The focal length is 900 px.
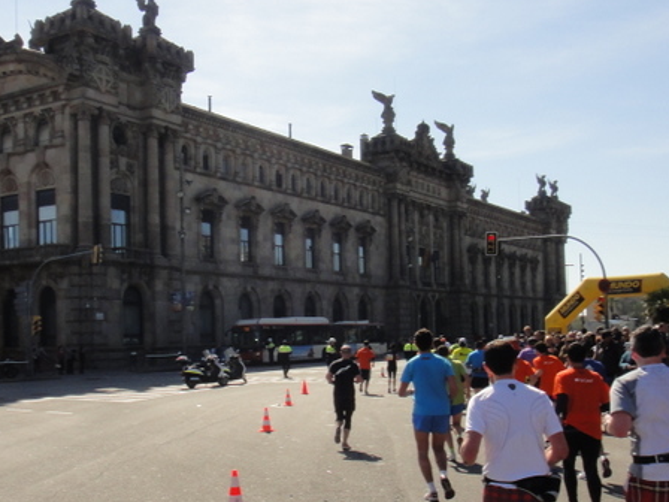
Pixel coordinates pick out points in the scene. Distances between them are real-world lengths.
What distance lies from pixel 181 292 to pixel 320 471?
41870 mm

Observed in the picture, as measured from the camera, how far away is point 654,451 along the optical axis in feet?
17.2

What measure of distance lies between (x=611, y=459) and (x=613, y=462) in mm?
201

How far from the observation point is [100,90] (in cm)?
5012

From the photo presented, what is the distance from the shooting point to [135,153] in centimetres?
5254

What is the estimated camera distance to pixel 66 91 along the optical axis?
4947cm

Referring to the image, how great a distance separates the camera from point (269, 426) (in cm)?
1706

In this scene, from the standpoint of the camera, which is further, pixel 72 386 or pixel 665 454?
pixel 72 386

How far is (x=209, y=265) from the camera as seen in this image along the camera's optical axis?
57.2 m

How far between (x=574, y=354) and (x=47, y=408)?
61.3 ft

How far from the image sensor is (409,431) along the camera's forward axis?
17184mm

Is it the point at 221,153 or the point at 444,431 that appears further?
the point at 221,153

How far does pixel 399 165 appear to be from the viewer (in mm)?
79581

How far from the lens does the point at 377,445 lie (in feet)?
49.0

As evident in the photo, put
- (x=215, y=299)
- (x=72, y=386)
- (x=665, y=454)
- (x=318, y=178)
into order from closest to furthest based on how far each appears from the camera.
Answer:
(x=665, y=454), (x=72, y=386), (x=215, y=299), (x=318, y=178)

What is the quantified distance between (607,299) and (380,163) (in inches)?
1785

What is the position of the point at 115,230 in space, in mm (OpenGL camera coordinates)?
(-12523, 1148, -51172)

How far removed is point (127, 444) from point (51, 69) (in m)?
38.9

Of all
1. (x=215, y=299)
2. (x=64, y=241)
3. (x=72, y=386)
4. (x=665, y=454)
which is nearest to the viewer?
(x=665, y=454)

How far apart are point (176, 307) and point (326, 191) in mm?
21757

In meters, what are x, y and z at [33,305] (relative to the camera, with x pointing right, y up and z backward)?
(-16.66, -3.01, -49.07)

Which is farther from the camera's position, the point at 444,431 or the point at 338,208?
the point at 338,208

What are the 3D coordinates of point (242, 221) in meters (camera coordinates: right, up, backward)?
(-6.26, 1.96, -61.17)
